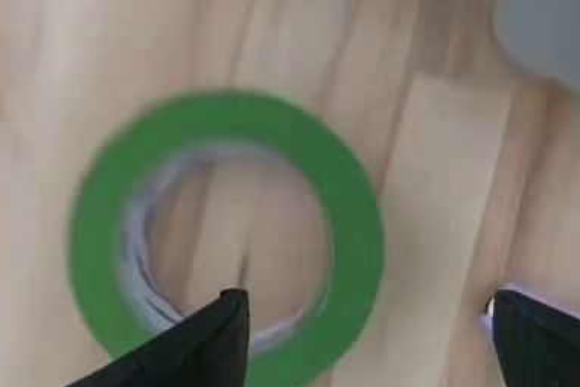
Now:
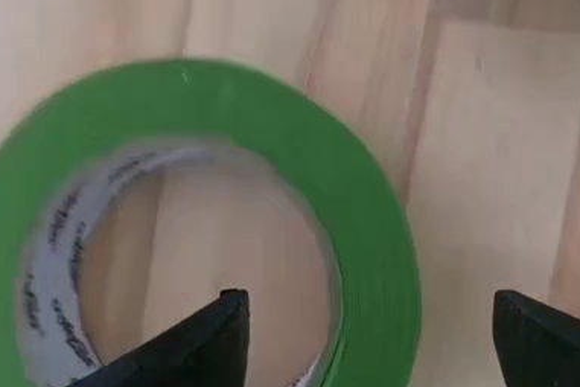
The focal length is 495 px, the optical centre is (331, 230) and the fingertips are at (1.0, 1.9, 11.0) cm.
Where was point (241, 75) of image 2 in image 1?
[275, 106]
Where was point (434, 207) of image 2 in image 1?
[399, 199]
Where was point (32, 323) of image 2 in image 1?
[125, 259]
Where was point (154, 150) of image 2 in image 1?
[209, 150]
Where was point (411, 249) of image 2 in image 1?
[382, 229]
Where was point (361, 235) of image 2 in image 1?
[351, 214]
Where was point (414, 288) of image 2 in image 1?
[381, 255]
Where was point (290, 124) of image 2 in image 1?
[310, 139]
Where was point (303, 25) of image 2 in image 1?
[320, 68]
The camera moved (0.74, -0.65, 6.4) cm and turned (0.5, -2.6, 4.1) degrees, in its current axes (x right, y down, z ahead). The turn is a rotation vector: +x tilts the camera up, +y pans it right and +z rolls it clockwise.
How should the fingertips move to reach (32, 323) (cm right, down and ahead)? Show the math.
In image 1: (125, 259)
Lens distortion: small
With the camera's turn undone = (125, 259) rotated by (-0.5, 2.6, -4.1) degrees = (153, 276)
Disparity in x = 153 - 32 = 121 px
Pixels from centre = 153 - 331 = -178 px
Depth = (focal length * move right - pixels from centre * move ahead) / disparity = (495 * 0.74 - (-178) * 6.4) / 121 = (366.3 - (-1139.2)) / 121 = 1505.5 / 121 = 12.4 cm
Right of the camera = (x - centre x) * depth / focal length = (32 - 331) * 12.4 / 495 = -7.5 cm
Down from the camera = (y - centre y) * depth / focal length = (323 - 230) * 12.4 / 495 = 2.3 cm
From the fingertips = (right, down, depth) - fingertips = (-7.5, 2.3, 12.4) - (1.0, 1.9, 11.0) = (-8.5, 0.4, 1.4) cm
Would closing now pinch that exact spot? no
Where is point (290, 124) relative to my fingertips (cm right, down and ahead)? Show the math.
In image 1: (310, 139)
Lens distortion: small
With the camera's turn undone = (310, 139) rotated by (-0.5, 2.6, -4.1) degrees = (326, 144)
Disparity in x = 326 - 290 = 36 px
Pixels from centre = 326 - 331 = -5 px
Depth = (focal length * move right - pixels from centre * move ahead) / disparity = (495 * 0.74 - (-5) * 6.4) / 36 = (366.3 - (-32)) / 36 = 398.3 / 36 = 11.1 cm
Right of the camera = (x - centre x) * depth / focal length = (290 - 331) * 11.1 / 495 = -0.9 cm
Down from the camera = (y - centre y) * depth / focal length = (124 - 230) * 11.1 / 495 = -2.4 cm
From the fingertips = (right, down, depth) - fingertips = (-0.9, -2.4, 11.1) - (1.0, 1.9, 11.0) = (-1.9, -4.3, 0.1) cm
Would closing now pinch that exact spot? no
